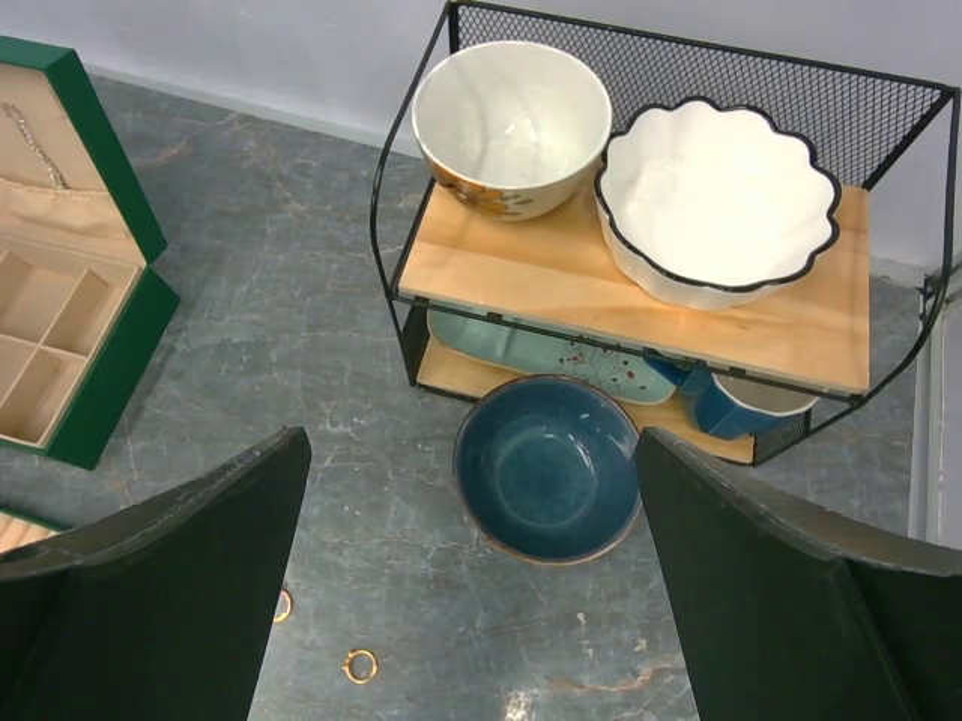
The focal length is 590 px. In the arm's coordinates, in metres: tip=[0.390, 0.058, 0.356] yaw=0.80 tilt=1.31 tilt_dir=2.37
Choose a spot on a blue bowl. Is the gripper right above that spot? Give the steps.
Blue bowl: at (546, 476)
Spot straight below the gripper: (478, 577)
Offset right in the image: about 0.056 m
Offset up in the image: about 0.075 m
Image right, in the arm's axes = (cos(yaw), sin(yaw)) = (cos(0.80), sin(0.80)) = (0.697, 0.717)
Image up, in the arm's axes = (-sin(yaw), cos(yaw)) = (-0.717, 0.697)
Move = offset right * image right + offset up * image up = 0.056 * (0.697, 0.717) + 0.075 * (-0.717, 0.697) = (-0.015, 0.092) m
Target = tip + move = (0.390, 0.058) + (-0.015, 0.092) = (0.375, 0.150) m
Length of the move = sqrt((-0.015)^2 + 0.092^2) = 0.093 m
Lined up (within 0.02 m)? 0.093 >= 0.02, so no
